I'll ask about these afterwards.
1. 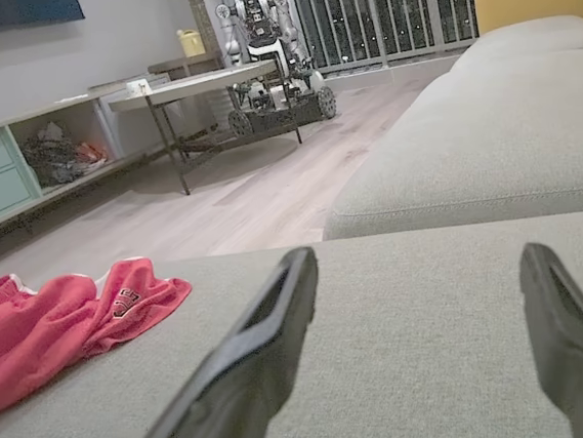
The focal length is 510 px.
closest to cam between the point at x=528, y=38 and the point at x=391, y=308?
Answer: the point at x=391, y=308
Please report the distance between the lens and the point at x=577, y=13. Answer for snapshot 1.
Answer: 7.9 ft
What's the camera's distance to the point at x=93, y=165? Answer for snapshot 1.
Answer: 9.1 ft
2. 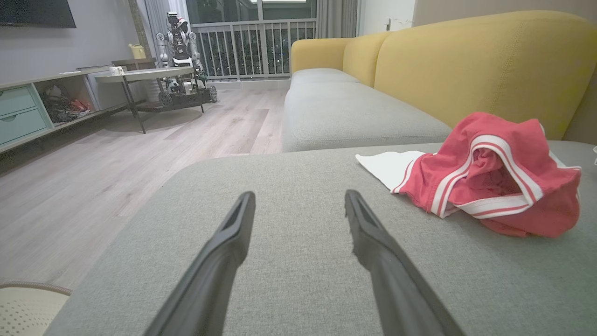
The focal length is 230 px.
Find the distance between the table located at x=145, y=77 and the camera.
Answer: 5.9 ft
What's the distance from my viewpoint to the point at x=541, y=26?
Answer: 1.8 ft
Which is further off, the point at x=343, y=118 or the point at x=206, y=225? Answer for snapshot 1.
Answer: the point at x=343, y=118
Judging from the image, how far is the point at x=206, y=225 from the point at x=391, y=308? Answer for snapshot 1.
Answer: 5.4 ft
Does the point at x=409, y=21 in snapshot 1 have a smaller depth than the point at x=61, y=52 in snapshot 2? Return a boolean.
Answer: false
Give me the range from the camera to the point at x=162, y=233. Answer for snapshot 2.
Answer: 1.0 ft
